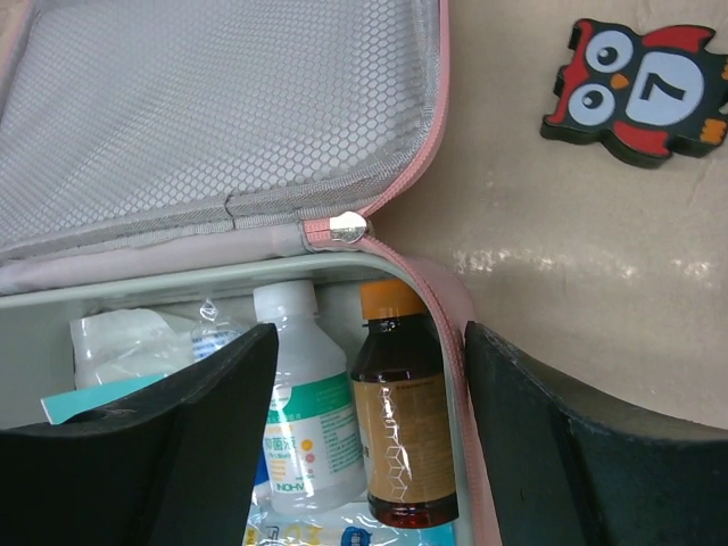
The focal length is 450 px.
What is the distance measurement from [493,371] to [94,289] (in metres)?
0.16

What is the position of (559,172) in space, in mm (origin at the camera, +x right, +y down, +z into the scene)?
(87, -50, 208)

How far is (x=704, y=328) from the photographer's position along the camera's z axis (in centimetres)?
19.1

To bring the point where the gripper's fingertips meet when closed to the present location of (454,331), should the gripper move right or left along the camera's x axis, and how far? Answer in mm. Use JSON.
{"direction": "right", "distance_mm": 26}

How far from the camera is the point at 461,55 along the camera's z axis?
221 millimetres

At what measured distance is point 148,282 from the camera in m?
0.17

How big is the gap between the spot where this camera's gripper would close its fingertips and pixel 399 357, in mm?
32

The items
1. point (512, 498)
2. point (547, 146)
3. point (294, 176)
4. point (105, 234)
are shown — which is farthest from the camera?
point (547, 146)

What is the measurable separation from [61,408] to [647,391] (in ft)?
0.90

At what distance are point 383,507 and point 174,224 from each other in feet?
0.45

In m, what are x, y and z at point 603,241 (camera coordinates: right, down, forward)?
(0.105, -0.017, 0.202)

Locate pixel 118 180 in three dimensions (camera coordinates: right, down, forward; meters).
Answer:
(-0.110, -0.043, 0.191)

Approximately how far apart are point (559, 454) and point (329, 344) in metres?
0.14

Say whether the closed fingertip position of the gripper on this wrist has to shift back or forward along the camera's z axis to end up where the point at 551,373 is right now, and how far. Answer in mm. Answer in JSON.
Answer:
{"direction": "back", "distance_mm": 51}

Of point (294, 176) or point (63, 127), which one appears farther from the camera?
point (63, 127)

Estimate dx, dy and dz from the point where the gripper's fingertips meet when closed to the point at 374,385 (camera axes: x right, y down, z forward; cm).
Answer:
(0.2, 2.3, 2.7)

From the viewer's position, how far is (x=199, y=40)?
0.21 m

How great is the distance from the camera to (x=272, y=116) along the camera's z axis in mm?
175

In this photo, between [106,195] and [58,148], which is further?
[58,148]

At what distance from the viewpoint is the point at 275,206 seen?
157 millimetres

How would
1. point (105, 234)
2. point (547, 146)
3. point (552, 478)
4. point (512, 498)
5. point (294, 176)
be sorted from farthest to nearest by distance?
point (547, 146), point (105, 234), point (294, 176), point (512, 498), point (552, 478)

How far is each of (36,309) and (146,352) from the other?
0.196 feet

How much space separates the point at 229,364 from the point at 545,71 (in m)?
0.20

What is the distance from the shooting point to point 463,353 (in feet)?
0.46

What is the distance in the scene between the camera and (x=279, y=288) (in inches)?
7.77

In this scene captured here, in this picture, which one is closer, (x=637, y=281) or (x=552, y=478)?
(x=552, y=478)

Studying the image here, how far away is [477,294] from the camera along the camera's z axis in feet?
0.71
